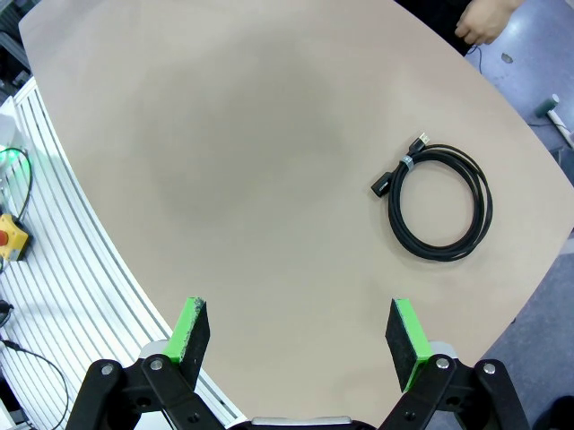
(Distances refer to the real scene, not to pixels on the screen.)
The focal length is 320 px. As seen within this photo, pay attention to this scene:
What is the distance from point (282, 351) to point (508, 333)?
4.391 feet

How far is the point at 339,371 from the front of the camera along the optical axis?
1.190ft

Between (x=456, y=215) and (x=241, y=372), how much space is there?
1.121 feet

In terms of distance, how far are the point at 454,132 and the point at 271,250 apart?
305 mm

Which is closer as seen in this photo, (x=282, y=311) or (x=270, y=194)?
(x=282, y=311)

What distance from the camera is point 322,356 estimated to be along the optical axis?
36.7 cm

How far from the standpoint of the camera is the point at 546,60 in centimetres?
140.8

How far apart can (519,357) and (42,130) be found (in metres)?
1.97

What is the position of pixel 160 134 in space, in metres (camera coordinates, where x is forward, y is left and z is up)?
(0.427, 0.182, 0.122)

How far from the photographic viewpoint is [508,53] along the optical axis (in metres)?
1.42

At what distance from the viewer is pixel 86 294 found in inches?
21.19

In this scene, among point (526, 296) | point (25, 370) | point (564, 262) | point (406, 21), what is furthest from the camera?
point (564, 262)

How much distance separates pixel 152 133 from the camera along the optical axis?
42.8 cm

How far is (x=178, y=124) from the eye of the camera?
1.404ft

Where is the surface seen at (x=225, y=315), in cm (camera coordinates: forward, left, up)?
(38.0, 7.6, -11.6)

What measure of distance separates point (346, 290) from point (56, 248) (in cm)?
58.3

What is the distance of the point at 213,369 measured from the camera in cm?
36.9

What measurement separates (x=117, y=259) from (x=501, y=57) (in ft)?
6.74

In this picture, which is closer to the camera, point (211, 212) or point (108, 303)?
point (211, 212)

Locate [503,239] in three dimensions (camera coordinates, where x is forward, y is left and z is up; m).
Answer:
(0.381, -0.300, -0.026)

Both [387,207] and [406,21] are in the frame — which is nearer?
[387,207]

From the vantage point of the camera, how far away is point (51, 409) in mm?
494

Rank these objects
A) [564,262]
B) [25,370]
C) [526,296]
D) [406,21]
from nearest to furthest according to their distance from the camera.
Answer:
1. [526,296]
2. [406,21]
3. [25,370]
4. [564,262]
